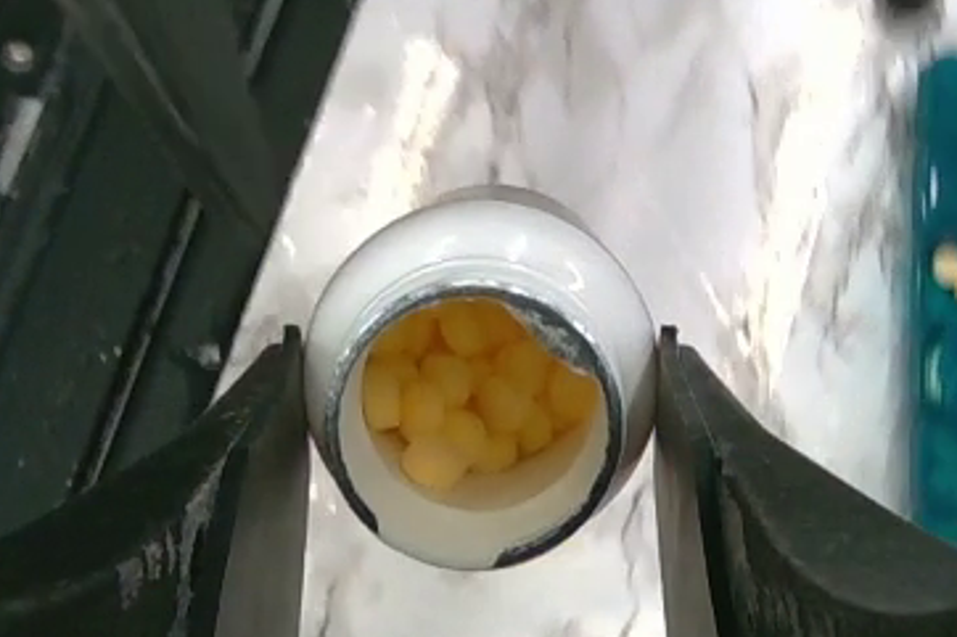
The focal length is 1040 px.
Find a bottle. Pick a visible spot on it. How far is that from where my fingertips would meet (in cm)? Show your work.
Where the fingertips would meet: at (490, 373), depth ≈ 14.9 cm
Bottle: at (482, 249), depth ≈ 13.4 cm
Forward = object depth - fingertip depth = 13.4 - 14.9 = -1.5 cm
Right of the fingertips ≈ 0.0 cm
Down from the fingertips ≈ -1.8 cm
Straight-line distance = √(forward² + right² + down²) = √((-1.5)² + 0.0² + (-1.8)²) = 2.3 cm
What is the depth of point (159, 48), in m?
0.12
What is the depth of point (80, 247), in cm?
36.7
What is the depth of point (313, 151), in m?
0.37
